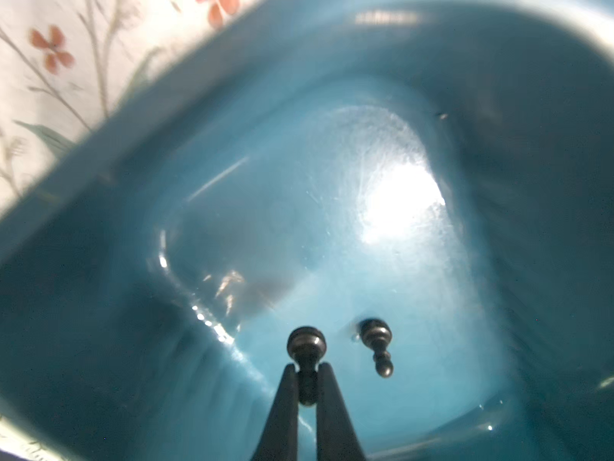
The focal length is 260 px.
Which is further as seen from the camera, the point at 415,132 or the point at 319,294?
the point at 319,294

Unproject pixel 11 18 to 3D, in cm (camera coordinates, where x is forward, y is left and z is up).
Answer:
(8.7, 10.0, 6.7)

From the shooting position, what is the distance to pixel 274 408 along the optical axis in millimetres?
72

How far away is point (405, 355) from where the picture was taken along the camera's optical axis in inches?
5.81

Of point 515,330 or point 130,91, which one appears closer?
point 130,91

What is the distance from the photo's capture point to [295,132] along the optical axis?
0.098m

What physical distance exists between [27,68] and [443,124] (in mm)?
151

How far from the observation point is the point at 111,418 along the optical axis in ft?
0.307

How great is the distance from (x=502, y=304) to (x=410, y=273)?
4.7 centimetres

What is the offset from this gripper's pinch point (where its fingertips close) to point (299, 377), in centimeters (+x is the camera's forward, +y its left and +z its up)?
(-0.6, 0.2, 0.4)

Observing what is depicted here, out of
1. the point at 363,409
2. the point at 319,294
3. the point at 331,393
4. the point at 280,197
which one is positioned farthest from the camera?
the point at 363,409

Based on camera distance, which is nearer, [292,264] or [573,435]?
[292,264]

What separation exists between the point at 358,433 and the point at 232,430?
0.095 m

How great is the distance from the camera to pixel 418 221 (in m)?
0.111

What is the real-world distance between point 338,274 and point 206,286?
0.066 metres

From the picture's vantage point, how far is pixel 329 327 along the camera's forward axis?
0.141m

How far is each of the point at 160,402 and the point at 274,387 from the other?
0.234 ft

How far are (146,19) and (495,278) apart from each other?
16.8 centimetres

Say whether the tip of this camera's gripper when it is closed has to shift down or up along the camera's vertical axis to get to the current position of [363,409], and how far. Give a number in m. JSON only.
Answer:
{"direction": "down", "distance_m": 0.059}

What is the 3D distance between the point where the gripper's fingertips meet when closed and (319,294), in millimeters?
43

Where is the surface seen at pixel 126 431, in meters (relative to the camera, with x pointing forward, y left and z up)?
(0.097, 0.068, -0.071)

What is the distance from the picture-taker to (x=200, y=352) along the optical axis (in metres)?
0.135

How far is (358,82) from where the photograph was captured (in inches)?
3.47

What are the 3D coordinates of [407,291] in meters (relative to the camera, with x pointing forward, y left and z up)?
(0.128, -0.049, -0.028)

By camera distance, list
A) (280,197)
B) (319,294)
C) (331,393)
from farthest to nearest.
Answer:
(319,294), (280,197), (331,393)

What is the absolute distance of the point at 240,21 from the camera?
0.279 feet

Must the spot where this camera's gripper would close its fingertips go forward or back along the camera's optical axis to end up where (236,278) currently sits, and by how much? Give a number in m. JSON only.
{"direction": "forward", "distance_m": 0.034}
